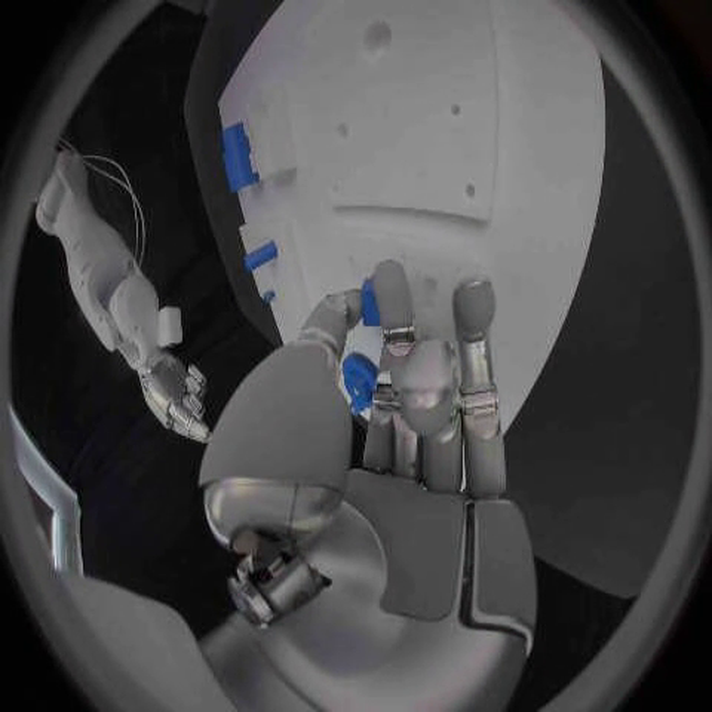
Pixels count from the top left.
[INFO] measured distance the surface at (511, 307) to the surface at (424, 166): 3.0 inches
[INFO] front-most of the surface at (370, 381), the surface at (424, 166): the surface at (424, 166)
[INFO] the surface at (442, 236) depth estimate: 3.9 inches
[INFO] how much farther the surface at (242, 374) is than the surface at (513, 362): 31.9 inches
[INFO] closest between the surface at (511, 307) and the surface at (260, 269): the surface at (511, 307)
[INFO] dist the surface at (513, 362) to the surface at (260, 269): 11.9 inches
